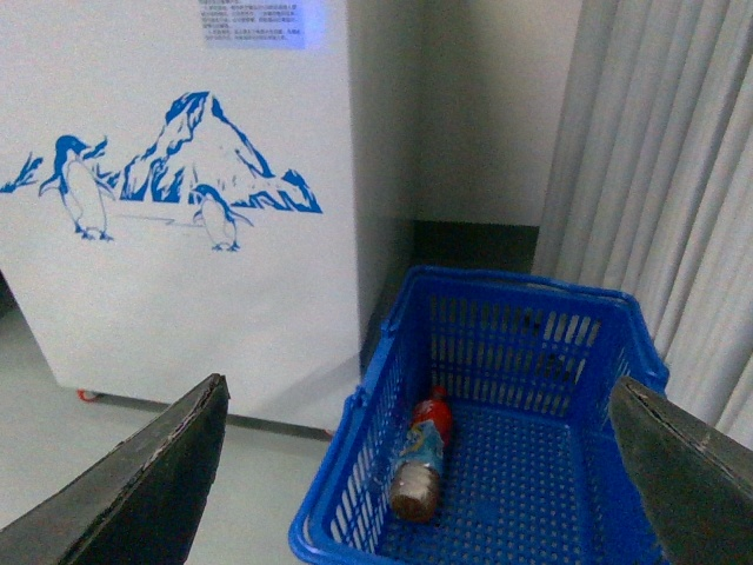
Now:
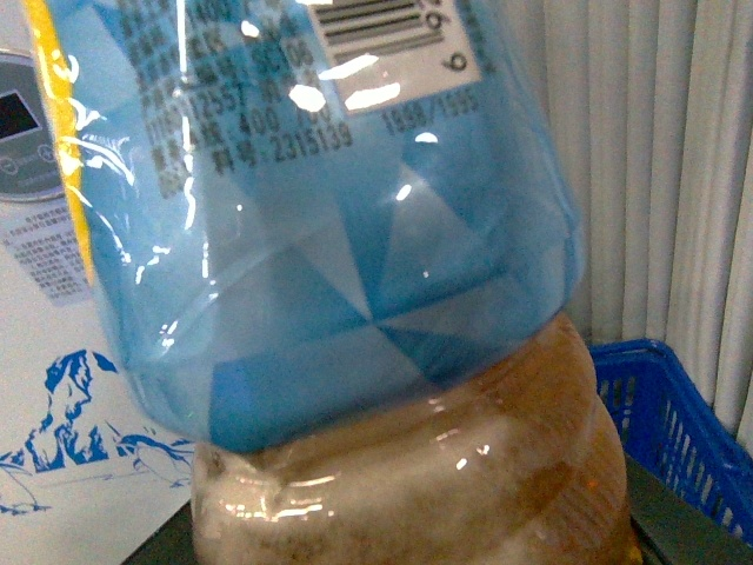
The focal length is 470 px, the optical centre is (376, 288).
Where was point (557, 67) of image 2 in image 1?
[676, 43]
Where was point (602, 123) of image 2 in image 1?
[709, 109]
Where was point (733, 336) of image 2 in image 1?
out of view
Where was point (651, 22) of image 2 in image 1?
out of view
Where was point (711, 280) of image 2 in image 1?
out of view
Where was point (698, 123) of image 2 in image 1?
out of view
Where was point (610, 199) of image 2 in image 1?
[685, 198]
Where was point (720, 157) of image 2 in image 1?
out of view
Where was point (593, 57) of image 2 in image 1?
[727, 30]
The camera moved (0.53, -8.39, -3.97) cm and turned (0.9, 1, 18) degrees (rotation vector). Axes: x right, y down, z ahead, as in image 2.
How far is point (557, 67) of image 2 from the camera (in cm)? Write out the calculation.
In image 1: (676, 43)
Lens distortion: small
Corrected for the turn = (676, 43) rotated by (-0.9, -1, -18) degrees = (575, -23)
Parallax in y = -23 − 67 = -90 px
Pixels from centre = -23 − 288 = -311 px
Depth = (focal length × move down − pixels from centre × move ahead) ÷ parallax = (470 × (-8.39) − (-311) × (-3.97)) ÷ (-90) = (-3943.3 − 1234.67) ÷ (-90) = -5177.97 ÷ (-90) = 57.5 cm
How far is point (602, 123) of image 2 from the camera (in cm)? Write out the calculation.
In image 1: (709, 109)
Lens distortion: small
Corrected for the turn = (709, 109) rotated by (-0.9, -1, -18) degrees = (626, 28)
Parallax in y = 28 − 123 = -95 px
Pixels from centre = 28 − 288 = -260 px
Depth = (focal length × move down − pixels from centre × move ahead) ÷ parallax = (470 × (-8.39) − (-260) × (-3.97)) ÷ (-95) = (-3943.3 − 1032.2) ÷ (-95) = -4975.5 ÷ (-95) = 52.4 cm
